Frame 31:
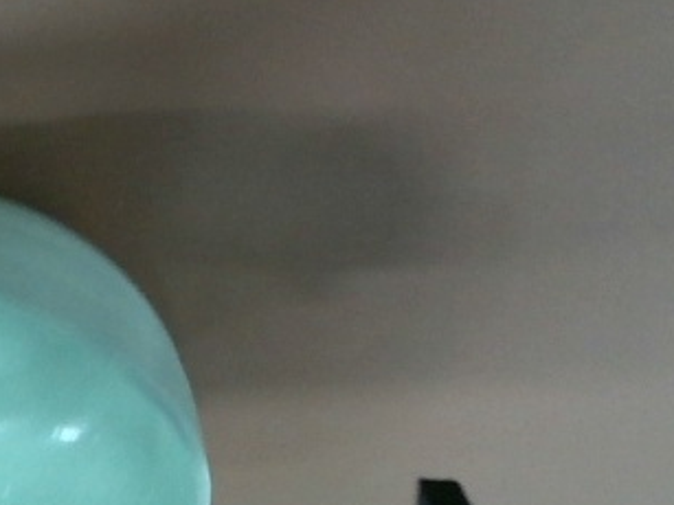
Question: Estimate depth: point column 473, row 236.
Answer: 22.2 cm

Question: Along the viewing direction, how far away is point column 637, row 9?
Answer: 18.4 cm

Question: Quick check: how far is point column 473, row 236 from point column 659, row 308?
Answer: 6.3 cm

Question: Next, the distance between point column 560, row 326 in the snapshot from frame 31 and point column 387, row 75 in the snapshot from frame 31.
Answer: 9.8 cm

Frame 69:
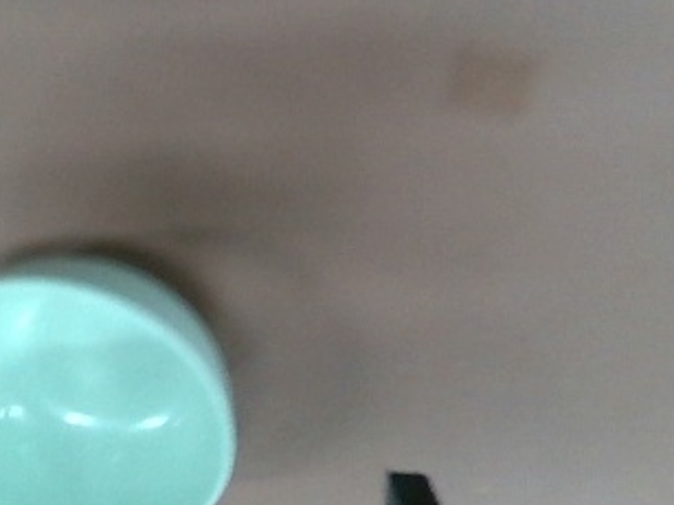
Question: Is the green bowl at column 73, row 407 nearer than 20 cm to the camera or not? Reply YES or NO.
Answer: NO

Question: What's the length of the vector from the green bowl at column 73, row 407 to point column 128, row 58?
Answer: 14.8 cm

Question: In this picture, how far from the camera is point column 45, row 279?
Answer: 30.6 cm

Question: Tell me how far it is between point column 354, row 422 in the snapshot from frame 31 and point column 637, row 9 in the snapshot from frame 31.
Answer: 14.6 cm

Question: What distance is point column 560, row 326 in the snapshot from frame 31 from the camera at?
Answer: 24.8 cm

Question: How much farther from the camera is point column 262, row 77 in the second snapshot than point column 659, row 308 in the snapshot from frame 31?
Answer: 6.3 cm

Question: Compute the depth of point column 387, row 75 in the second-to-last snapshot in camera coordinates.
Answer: 18.7 cm

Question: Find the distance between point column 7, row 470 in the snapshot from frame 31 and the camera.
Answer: 23.8 cm

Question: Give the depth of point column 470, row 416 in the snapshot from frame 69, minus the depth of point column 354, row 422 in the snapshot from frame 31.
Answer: 11.1 cm

